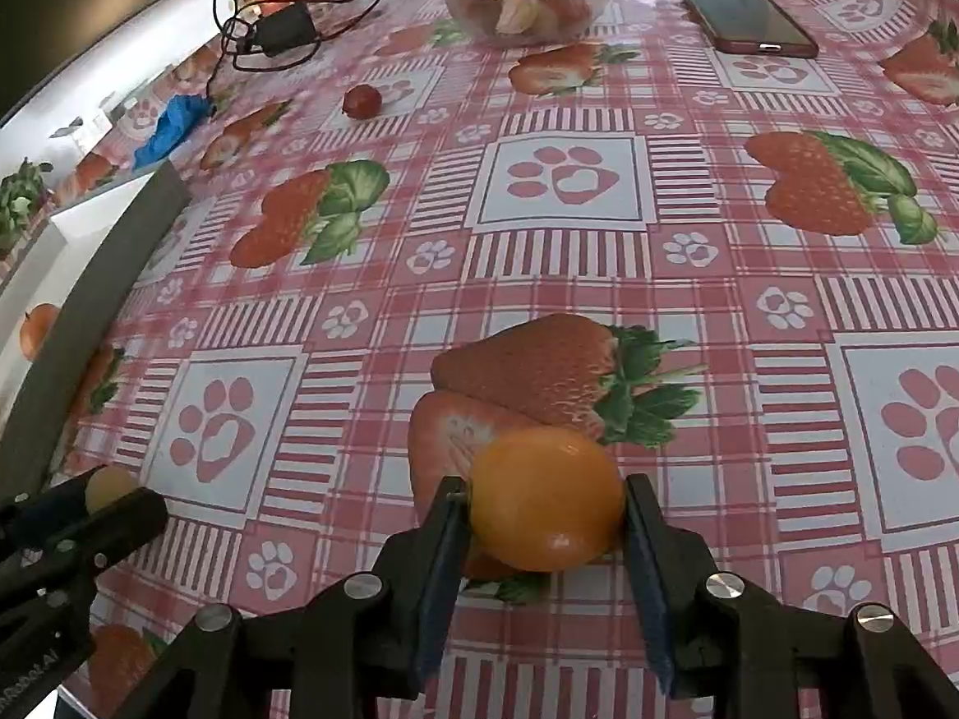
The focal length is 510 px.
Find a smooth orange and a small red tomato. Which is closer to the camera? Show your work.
Smooth orange: at (546, 489), depth ≈ 10.2 cm
Small red tomato: at (363, 103), depth ≈ 26.9 cm
Compare the depths: 10.2 < 26.9
Closer: smooth orange
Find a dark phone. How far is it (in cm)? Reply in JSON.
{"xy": [742, 22], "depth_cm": 28.6}
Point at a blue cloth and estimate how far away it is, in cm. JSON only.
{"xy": [185, 111], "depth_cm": 35.1}
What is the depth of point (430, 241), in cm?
19.5
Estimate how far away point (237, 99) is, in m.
0.379
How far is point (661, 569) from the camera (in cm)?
8.3
